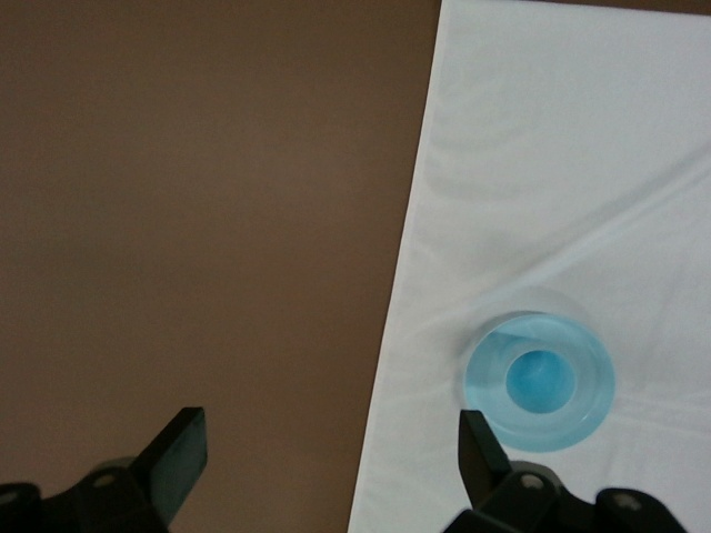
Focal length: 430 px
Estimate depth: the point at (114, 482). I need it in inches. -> The range from the camera to the point at (114, 482) is 4.1 inches.
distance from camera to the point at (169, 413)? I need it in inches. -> The estimated depth of the point at (169, 413) from the camera is 25.1 inches.
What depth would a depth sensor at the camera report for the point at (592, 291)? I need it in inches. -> The distance between the lens and the point at (592, 291) is 21.2 inches.
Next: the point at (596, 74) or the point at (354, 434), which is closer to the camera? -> Comparing the point at (596, 74) with the point at (354, 434), the nearer to the camera is the point at (596, 74).
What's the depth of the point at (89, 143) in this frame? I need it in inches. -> In camera coordinates, the point at (89, 143) has a depth of 23.5 inches.
